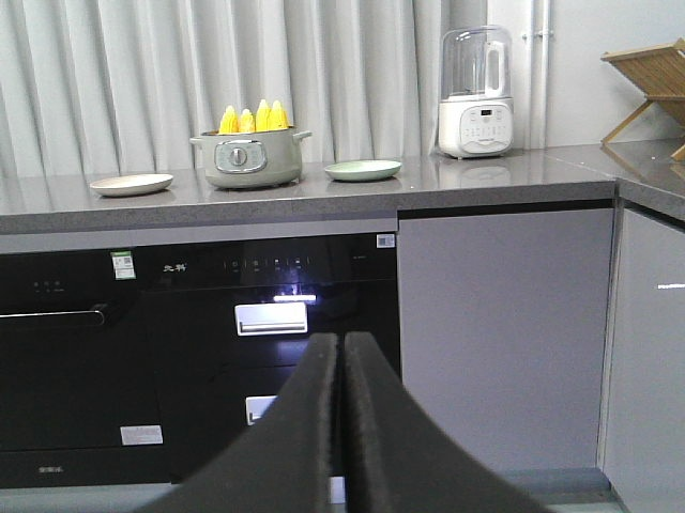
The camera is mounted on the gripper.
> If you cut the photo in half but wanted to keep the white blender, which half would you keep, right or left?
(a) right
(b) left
(a)
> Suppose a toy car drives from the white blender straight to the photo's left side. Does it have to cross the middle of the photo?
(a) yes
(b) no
(a)
